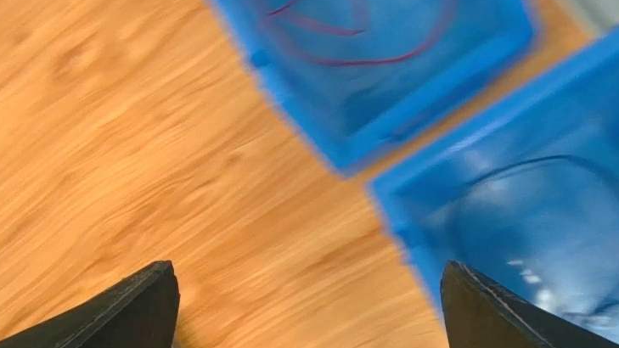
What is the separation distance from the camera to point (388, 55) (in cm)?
41.7

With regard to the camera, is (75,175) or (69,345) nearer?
(69,345)

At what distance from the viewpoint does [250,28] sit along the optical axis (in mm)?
335

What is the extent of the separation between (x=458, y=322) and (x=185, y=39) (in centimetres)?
41.4

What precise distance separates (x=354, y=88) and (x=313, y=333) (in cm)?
18.7

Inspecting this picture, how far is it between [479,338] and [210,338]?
35.0 cm

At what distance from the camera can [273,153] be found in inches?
17.25

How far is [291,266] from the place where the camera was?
16.38 inches

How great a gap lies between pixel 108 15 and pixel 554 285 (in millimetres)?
445

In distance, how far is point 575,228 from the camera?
0.353 meters

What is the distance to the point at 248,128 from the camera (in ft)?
1.474

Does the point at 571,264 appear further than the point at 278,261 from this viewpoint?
No

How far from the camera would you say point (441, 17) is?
0.407 metres

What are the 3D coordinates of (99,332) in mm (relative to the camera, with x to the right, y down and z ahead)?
(-37, 28, 94)

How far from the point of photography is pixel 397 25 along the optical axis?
1.374 ft

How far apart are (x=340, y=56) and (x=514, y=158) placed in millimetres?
154

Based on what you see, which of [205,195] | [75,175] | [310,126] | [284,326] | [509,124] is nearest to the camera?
[509,124]

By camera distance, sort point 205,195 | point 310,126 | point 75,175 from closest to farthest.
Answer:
point 310,126 < point 205,195 < point 75,175

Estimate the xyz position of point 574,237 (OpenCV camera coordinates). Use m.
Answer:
(0.172, 0.041, 0.352)

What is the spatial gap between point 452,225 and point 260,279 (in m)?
0.152

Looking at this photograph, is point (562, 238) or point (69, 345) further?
point (562, 238)

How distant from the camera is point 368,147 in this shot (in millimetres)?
354

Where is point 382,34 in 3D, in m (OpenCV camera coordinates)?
(0.055, -0.105, 0.422)
